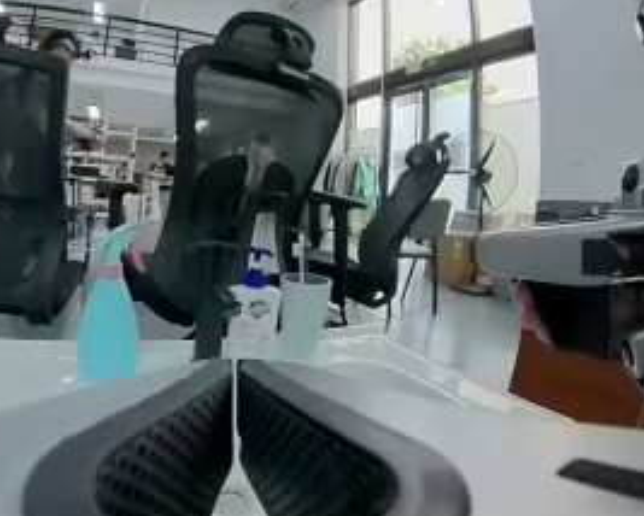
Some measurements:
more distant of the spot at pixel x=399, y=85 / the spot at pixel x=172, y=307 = The spot at pixel x=399, y=85.
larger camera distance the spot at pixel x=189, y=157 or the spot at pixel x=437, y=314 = The spot at pixel x=437, y=314.
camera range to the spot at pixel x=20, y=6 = 3.4 m.
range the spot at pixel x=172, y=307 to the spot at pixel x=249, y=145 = 0.4 m.
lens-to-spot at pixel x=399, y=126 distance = 5.5 m.
